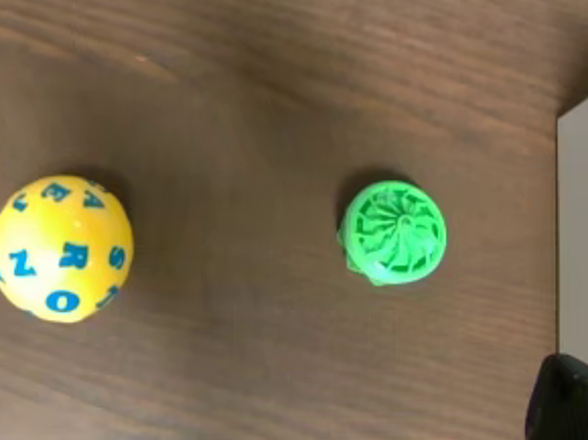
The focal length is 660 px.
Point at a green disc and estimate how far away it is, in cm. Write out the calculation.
Location: (392, 228)
Endpoints: (339, 233), (445, 233)
Apparent size = 445 - 339 = 106 px
Physical size: about 5.2 cm
Depth = focal length * physical size / apparent size = 660 * 5.2 / 106 = 32.4 cm
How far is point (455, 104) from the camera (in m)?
0.39
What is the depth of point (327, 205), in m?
0.36
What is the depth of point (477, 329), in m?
0.34
